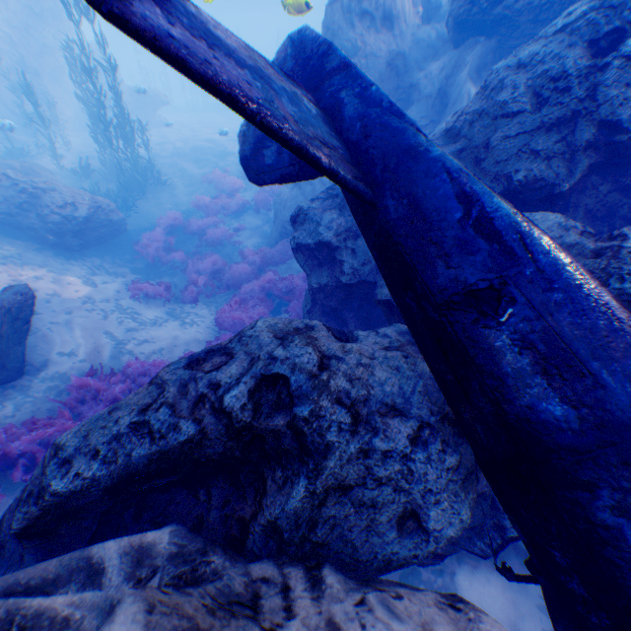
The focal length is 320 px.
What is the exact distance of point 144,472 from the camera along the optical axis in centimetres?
254

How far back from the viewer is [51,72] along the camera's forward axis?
22.8 metres

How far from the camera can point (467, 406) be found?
8.18 feet

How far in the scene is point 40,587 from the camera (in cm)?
202

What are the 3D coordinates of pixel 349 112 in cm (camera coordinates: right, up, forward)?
(36, 216, 337)

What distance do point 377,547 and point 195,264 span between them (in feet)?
37.7

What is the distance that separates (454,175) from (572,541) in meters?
2.77

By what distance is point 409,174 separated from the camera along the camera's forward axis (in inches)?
113

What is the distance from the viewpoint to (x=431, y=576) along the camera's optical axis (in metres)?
3.79

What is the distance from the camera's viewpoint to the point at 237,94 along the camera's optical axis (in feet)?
6.74

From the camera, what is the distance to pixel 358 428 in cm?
264

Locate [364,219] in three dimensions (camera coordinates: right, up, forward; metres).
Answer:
(0.50, 0.98, 3.20)

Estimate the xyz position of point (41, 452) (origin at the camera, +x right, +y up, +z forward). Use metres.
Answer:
(-4.26, -2.13, 4.91)

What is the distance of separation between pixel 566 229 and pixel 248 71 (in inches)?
152

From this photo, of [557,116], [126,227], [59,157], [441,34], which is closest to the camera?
[557,116]

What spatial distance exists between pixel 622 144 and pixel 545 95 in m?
1.23

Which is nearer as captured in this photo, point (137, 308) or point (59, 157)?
point (137, 308)

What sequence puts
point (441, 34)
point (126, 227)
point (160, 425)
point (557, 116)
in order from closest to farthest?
point (160, 425)
point (557, 116)
point (441, 34)
point (126, 227)

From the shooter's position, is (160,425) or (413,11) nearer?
(160,425)

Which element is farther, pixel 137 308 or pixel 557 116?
pixel 137 308

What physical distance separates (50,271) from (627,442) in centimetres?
1293

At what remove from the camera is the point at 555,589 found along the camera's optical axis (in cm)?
221

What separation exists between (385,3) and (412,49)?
1.52m
